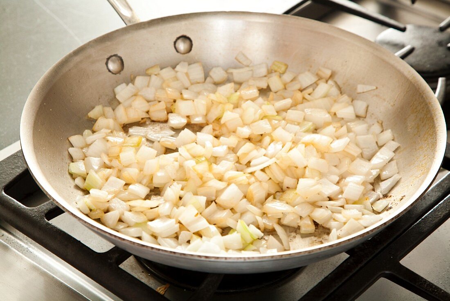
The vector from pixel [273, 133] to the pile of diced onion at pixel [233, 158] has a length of 0.04 m.
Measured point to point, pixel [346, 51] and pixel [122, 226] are 0.22 m apart.
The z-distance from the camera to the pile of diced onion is 0.47 m.
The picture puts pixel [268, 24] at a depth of 0.53 m.
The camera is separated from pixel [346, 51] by 0.52 m.
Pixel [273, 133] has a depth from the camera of 0.49 m.
